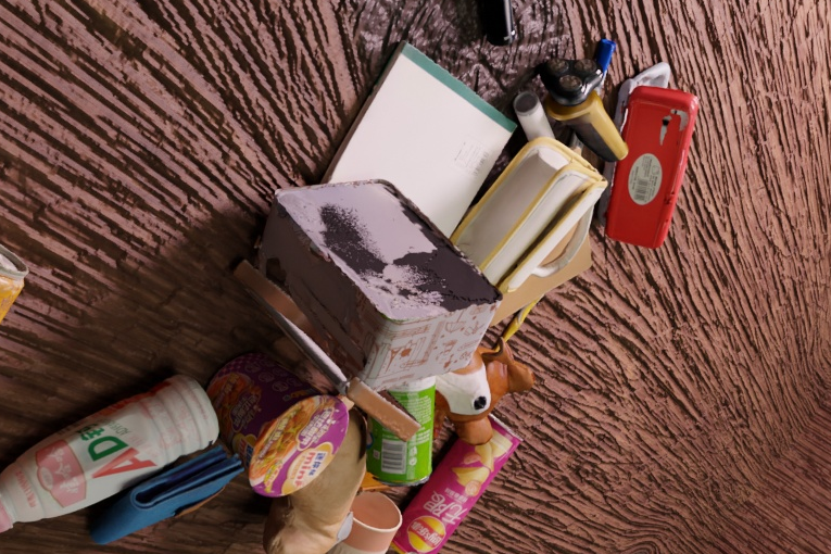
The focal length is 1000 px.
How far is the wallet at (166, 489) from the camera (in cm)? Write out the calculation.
Edge pixels: (90, 533), (239, 457)
Actual size ≈ 14.5 cm
Size in pixels = √((239 - 90)² + (533 - 457)²) = 167 px
Depth = focal length × actual size / size in pixels = 1000 × 14.5 / 167 = 86.8 cm
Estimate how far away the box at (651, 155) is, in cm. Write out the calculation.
Edge pixels: (664, 62), (640, 247)
Actual size ≈ 21.8 cm
Size in pixels = √((664 - 640)² + (247 - 62)²) = 187 px
Depth = focal length × actual size / size in pixels = 1000 × 21.8 / 187 = 116.6 cm
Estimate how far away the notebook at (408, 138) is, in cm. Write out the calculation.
Edge pixels: (409, 43), (328, 182)
Actual size ≈ 14.9 cm
Size in pixels = √((409 - 328)² + (182 - 43)²) = 161 px
Depth = focal length × actual size / size in pixels = 1000 × 14.9 / 161 = 92.5 cm
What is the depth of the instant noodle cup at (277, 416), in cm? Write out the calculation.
Edge pixels: (206, 387), (331, 460)
Actual size ≈ 13.2 cm
Size in pixels = √((331 - 206)² + (460 - 387)²) = 145 px
Depth = focal length × actual size / size in pixels = 1000 × 13.2 / 145 = 91.0 cm
